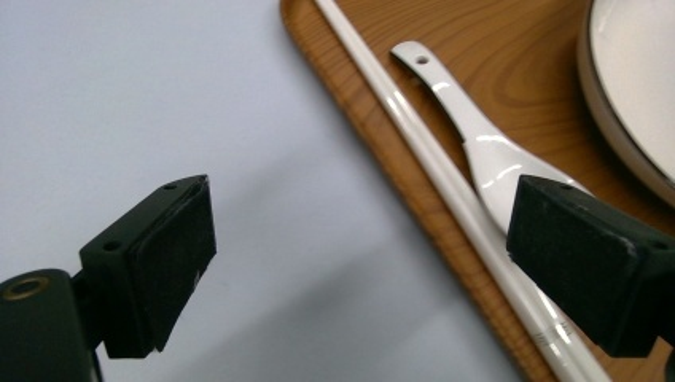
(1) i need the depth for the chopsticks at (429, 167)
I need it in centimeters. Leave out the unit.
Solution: 16.6
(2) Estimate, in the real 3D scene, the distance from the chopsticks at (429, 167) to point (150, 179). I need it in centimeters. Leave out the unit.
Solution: 12.9
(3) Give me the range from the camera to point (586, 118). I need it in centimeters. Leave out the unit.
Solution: 18.3
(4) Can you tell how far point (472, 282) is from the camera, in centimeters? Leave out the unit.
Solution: 15.0
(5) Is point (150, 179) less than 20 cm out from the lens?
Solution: Yes.
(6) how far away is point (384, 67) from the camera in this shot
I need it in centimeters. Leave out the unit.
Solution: 18.7
